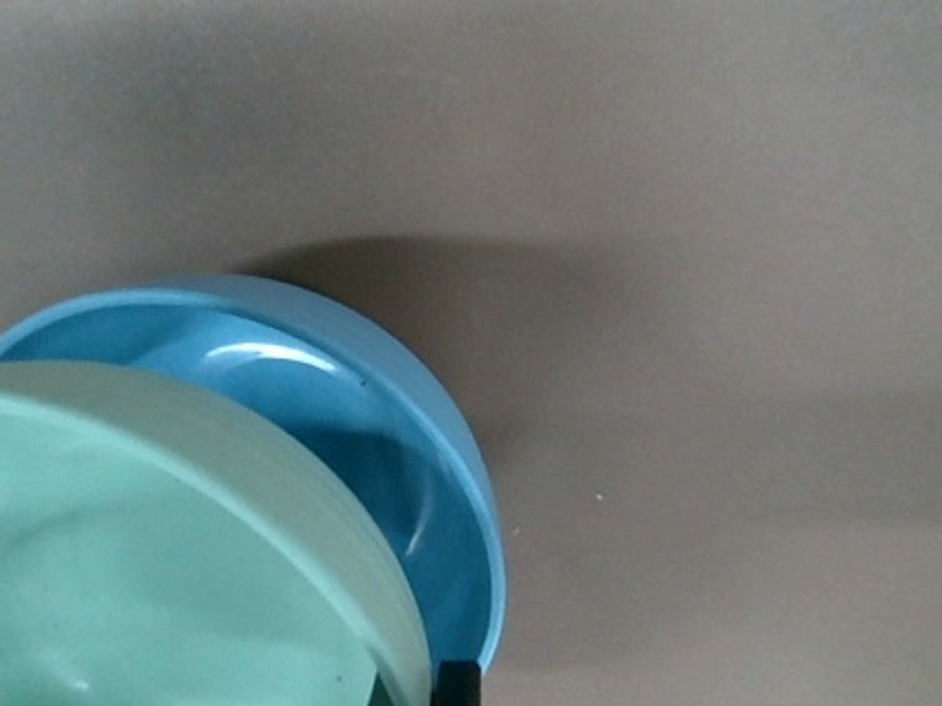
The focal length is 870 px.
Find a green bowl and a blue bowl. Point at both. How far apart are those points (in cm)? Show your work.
Green bowl: at (61, 615), depth ≈ 18.8 cm
Blue bowl: at (370, 435), depth ≈ 22.6 cm
Gap across the image ≈ 7.4 cm
Depth gap = 22.6 - 18.8 = 3.8 cm
Total distance = √(gap across the image² + depth gap²) = √(7.4² + 3.8²) = 8.3 cm
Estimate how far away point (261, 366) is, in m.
0.22
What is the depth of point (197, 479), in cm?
12.5
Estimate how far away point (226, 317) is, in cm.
21.6
